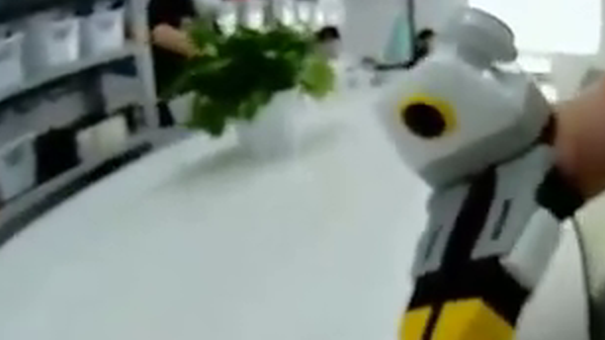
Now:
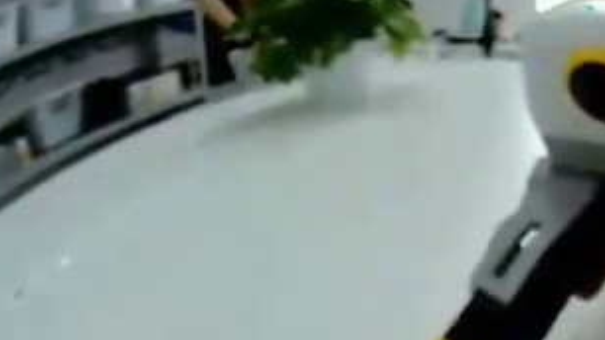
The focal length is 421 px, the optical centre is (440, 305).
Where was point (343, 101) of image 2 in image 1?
[269, 147]
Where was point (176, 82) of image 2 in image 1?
[122, 126]
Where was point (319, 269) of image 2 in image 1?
[238, 307]
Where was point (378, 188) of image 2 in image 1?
[287, 235]
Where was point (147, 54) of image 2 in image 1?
[93, 101]
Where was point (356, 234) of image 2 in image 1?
[266, 277]
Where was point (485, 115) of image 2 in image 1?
[391, 151]
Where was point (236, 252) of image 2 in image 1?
[180, 298]
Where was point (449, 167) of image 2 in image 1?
[347, 209]
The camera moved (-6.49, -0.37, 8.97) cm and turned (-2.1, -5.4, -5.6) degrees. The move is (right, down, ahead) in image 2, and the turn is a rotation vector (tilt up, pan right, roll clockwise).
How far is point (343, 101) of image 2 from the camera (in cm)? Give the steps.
Match in image 1: (269, 147)
Lens distortion: too large to triangulate
Estimated depth ≈ 70.2 cm
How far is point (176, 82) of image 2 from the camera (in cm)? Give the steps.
Match in image 1: (122, 126)
Lens distortion: too large to triangulate
Estimated depth ≈ 184.9 cm
